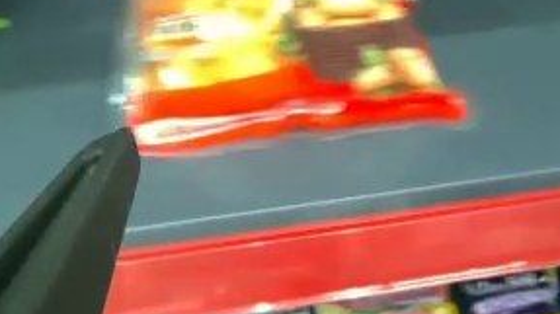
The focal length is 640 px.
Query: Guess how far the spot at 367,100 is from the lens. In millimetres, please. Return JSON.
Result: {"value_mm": 343}
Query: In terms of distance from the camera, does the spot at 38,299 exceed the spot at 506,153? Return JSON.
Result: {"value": false}
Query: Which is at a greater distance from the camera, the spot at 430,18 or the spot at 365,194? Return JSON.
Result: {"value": "spot at 430,18"}
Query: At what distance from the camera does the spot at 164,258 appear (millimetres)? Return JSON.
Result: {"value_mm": 308}
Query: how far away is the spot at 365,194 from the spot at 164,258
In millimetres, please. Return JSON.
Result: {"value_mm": 100}
